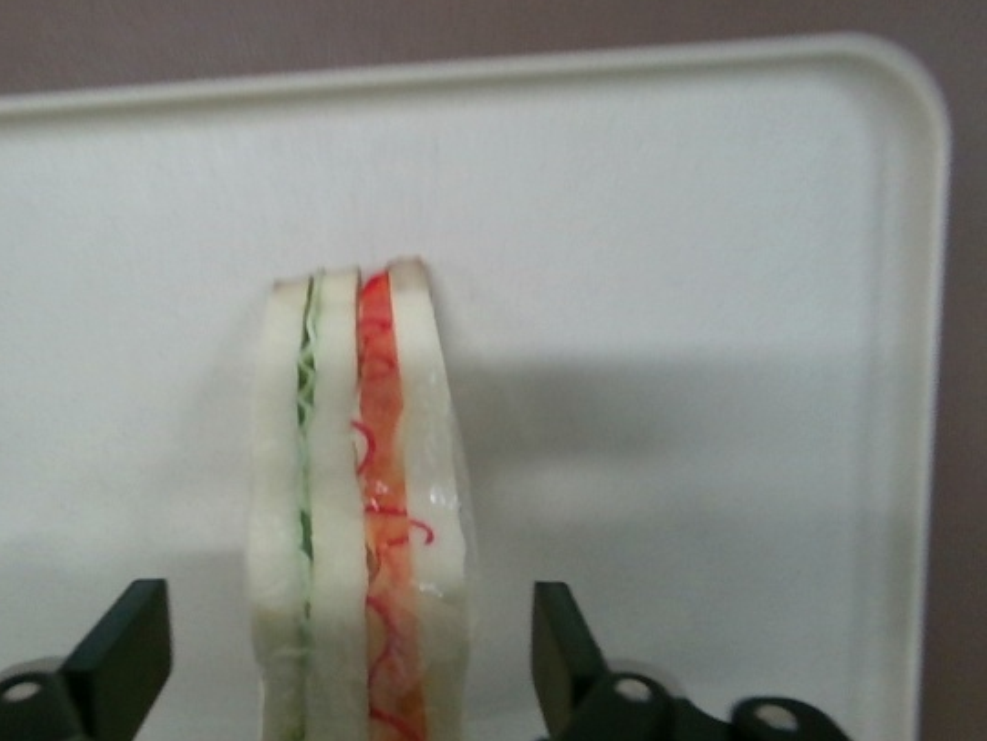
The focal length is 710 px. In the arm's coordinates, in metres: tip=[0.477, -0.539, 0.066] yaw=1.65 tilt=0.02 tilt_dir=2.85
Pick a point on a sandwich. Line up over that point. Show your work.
Sandwich: at (358, 530)
Spot straight below the gripper: (355, 599)
Error right in the image ≈ 0.002 m
Error up in the image ≈ 0.020 m
Image right, in the arm's axes = (cos(yaw), sin(yaw)) = (cos(1.65), sin(1.65)) = (-0.079, 0.997)
Image up, in the arm's axes = (-sin(yaw), cos(yaw)) = (-0.997, -0.079)
Move = error right × image right + error up × image up = 0.002 × (-0.079, 0.997) + 0.020 × (-0.997, -0.079) = (-0.020, 0.000) m
New position = tip + move = (0.477, -0.539) + (-0.020, 0.000) = (0.457, -0.539) m
Distance to move = √((-0.020)² + 0.000²) = 0.02000 m
Already lined up (within 0.02 m)? 0.02000 ≥ 0.02, so no
